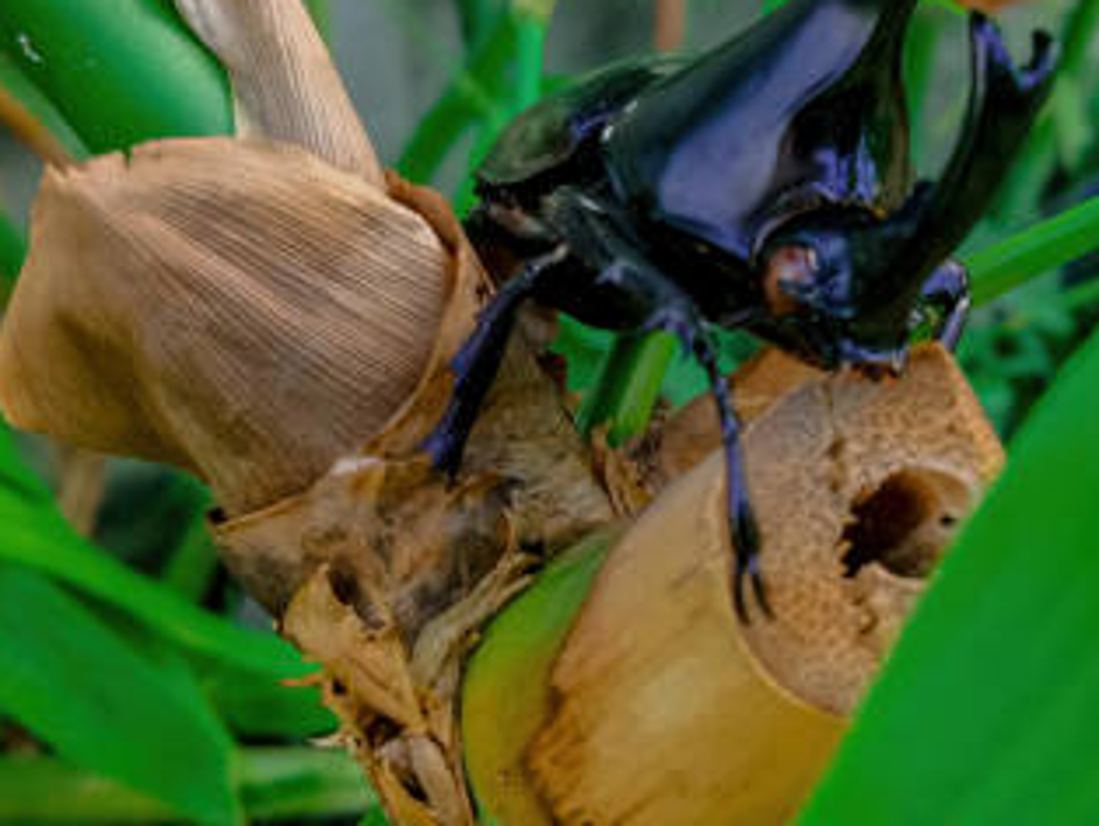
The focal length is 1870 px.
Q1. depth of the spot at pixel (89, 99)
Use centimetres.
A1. Depth: 14.5 centimetres.

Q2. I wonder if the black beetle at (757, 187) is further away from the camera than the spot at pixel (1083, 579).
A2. yes

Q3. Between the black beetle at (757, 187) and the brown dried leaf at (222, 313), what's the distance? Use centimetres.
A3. 4.2 centimetres

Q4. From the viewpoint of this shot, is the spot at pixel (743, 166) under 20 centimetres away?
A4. yes

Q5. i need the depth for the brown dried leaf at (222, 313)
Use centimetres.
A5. 13.8 centimetres or so.

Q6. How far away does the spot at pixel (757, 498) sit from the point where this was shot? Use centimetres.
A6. Its depth is about 13.4 centimetres.

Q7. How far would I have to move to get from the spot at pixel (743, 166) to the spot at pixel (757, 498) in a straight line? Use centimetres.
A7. The distance is about 2.8 centimetres.

